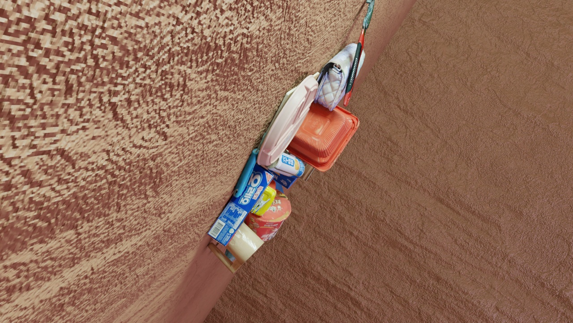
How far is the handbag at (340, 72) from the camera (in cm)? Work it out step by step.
Edge pixels: (356, 43), (319, 103)
Physical span ≈ 18.7 cm
Span in the image = √((356 − 319)² + (103 − 43)²) = 70 px
Focal length ≈ 410 px
Distance = focal length × physical span ÷ span in the image = 410 × 18.7 ÷ 70 = 109.5 cm
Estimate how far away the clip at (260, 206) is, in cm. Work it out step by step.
Edge pixels: (269, 196), (255, 214)
Physical span ≈ 5.4 cm
Span in the image = √((269 − 255)² + (214 − 196)²) = 23 px
Distance = focal length × physical span ÷ span in the image = 410 × 5.4 ÷ 23 = 96.3 cm
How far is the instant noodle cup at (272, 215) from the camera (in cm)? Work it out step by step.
Edge pixels: (253, 231), (287, 198)
Physical span ≈ 13.8 cm
Span in the image = √((287 − 253)² + (231 − 198)²) = 47 px
Distance = focal length × physical span ÷ span in the image = 410 × 13.8 ÷ 47 = 120.4 cm
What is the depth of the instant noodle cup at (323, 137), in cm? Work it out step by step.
Edge pixels: (341, 107), (306, 163)
Physical span ≈ 17.7 cm
Span in the image = √((341 − 306)² + (163 − 107)²) = 66 px
Distance = focal length × physical span ÷ span in the image = 410 × 17.7 ÷ 66 = 110.0 cm
